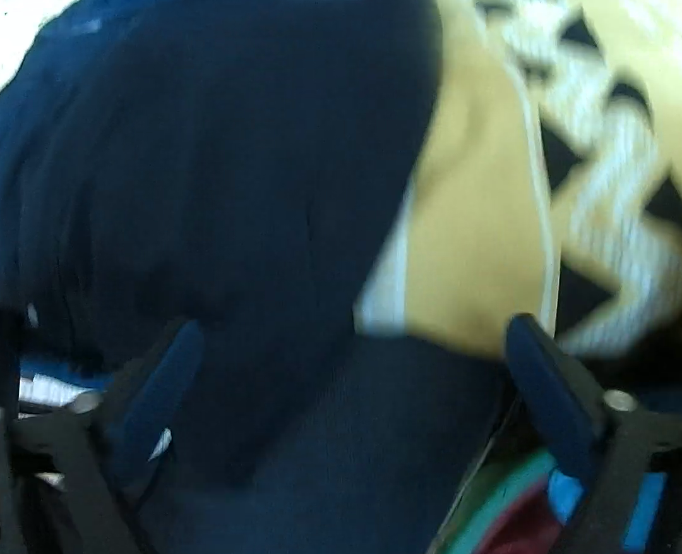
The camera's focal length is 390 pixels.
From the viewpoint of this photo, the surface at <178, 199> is 20.6 centimeters away.
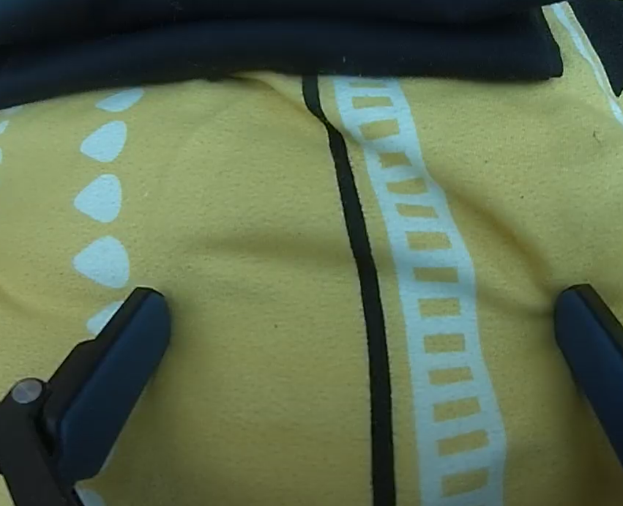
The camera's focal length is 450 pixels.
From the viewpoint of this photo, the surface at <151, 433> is 9.5 centimeters away.
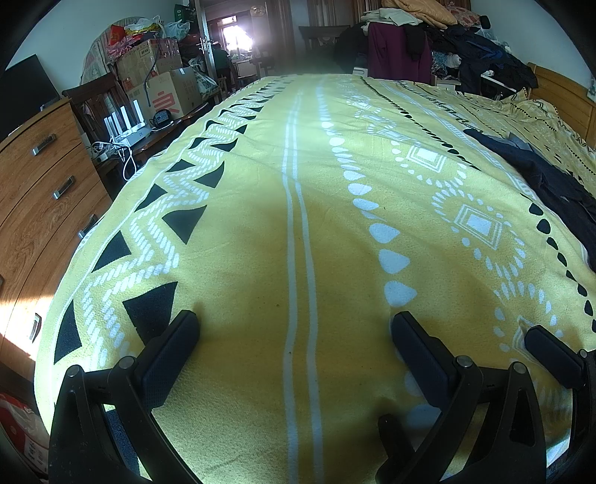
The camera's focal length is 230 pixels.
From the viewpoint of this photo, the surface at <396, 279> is 12.9 centimeters away.
